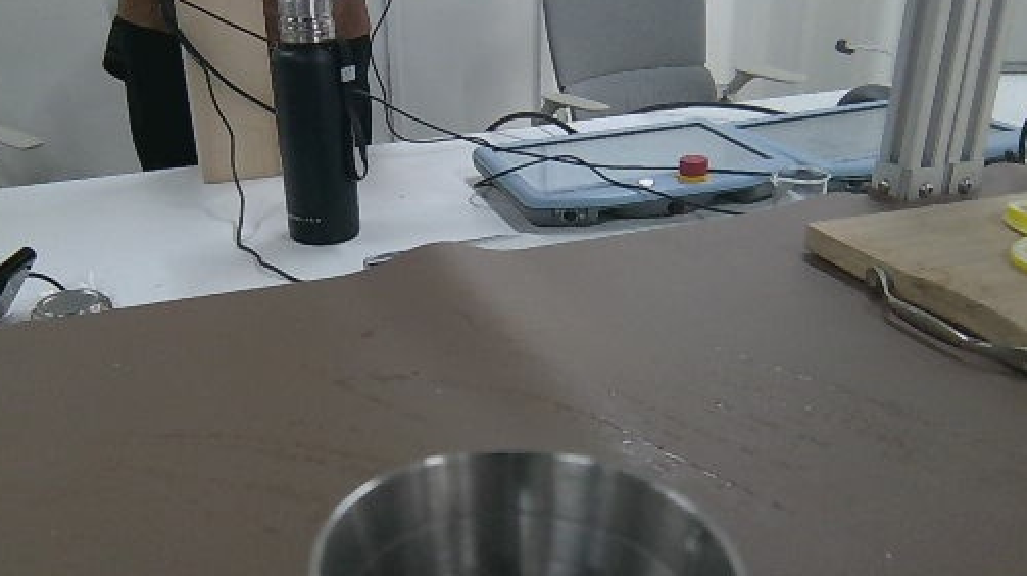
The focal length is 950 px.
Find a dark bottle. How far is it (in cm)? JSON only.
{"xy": [315, 137], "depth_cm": 87.2}
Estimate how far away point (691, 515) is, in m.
0.194
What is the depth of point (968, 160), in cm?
62.9
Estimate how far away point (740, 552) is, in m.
0.325
